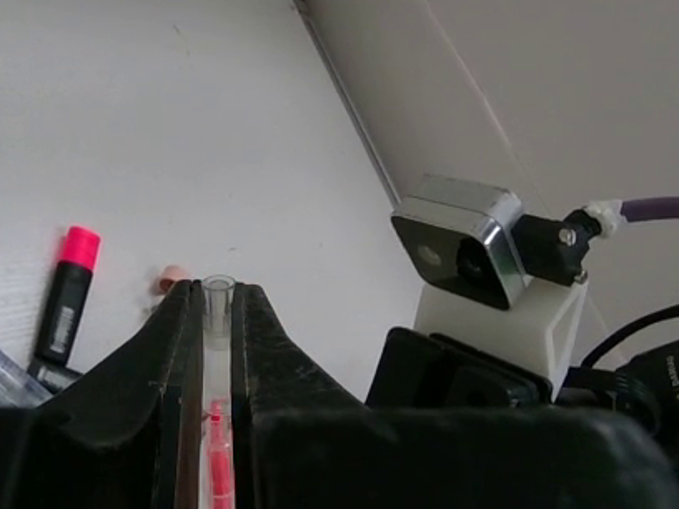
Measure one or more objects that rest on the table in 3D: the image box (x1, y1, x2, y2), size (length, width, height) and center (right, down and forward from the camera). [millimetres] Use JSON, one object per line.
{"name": "small pink object", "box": [58, 226, 100, 271], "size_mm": [27, 25, 16], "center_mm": [-192, -3, 460]}

